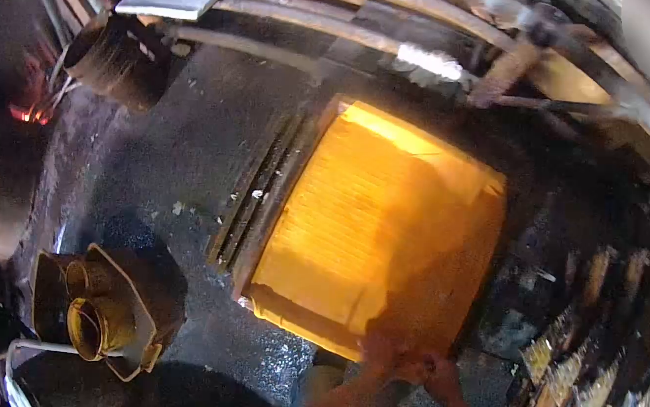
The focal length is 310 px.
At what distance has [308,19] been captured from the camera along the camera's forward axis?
0.843 m

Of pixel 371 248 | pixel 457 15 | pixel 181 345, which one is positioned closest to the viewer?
pixel 371 248

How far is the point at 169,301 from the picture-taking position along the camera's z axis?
125.7cm

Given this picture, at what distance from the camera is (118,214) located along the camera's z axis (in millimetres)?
1360

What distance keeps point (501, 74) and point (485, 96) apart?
0.097 metres

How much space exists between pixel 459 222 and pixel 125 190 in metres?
1.571

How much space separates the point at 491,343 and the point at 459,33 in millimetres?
1345

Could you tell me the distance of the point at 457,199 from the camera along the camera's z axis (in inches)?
27.17

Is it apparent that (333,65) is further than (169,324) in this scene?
No

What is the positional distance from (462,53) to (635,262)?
0.996m

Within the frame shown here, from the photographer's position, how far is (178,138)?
1385mm

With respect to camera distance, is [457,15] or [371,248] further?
[457,15]

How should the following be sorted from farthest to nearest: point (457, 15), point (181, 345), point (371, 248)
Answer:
point (181, 345) → point (457, 15) → point (371, 248)

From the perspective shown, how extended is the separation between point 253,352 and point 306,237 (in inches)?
30.41

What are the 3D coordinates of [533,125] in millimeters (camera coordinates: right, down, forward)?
(895, -374, 1078)

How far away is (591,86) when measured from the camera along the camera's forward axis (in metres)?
0.890

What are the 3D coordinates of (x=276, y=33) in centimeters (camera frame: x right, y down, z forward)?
(-27.7, -87.5, 137.9)

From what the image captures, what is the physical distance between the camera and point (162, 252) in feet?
4.265

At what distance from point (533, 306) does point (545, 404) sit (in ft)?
2.351

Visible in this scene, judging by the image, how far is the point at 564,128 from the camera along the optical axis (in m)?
0.986

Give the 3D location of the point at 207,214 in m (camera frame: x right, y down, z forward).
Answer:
(-0.536, 0.039, 1.313)

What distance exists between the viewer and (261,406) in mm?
1177
